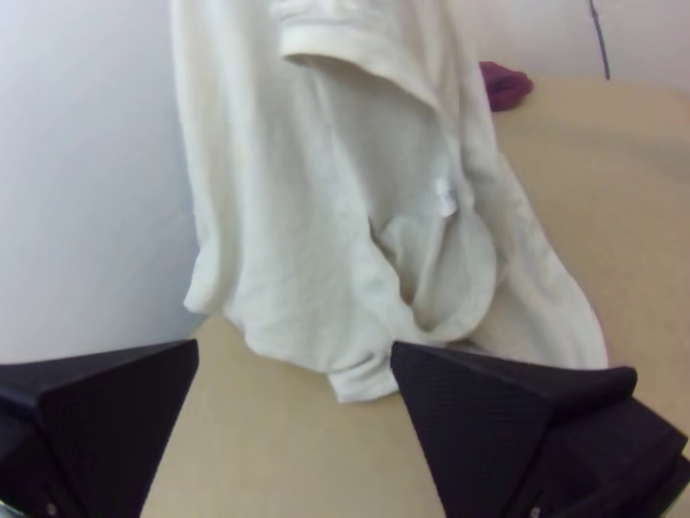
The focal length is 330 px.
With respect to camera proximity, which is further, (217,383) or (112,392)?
(217,383)

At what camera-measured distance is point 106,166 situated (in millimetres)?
402

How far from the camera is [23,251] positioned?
0.326 m

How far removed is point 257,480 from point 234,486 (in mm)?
27

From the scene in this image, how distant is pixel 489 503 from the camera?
0.053 meters

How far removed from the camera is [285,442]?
0.258 m

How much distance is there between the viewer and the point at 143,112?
42.2cm

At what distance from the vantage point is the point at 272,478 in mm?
235

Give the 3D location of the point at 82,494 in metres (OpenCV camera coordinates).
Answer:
(-0.048, 0.046, 0.036)

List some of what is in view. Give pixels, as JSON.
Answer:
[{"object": "t-shirt", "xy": [287, 221]}]

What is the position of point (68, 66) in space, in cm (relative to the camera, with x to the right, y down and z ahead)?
(-41.0, -31.0, 30.9)

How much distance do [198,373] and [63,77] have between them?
1.637 ft

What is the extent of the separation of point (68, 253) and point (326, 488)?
0.490 meters

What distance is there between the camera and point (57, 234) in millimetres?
365

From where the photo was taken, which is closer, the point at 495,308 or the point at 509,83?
the point at 495,308

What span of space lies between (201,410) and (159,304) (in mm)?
263

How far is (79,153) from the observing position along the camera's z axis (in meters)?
0.365

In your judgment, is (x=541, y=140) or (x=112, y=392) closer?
(x=112, y=392)
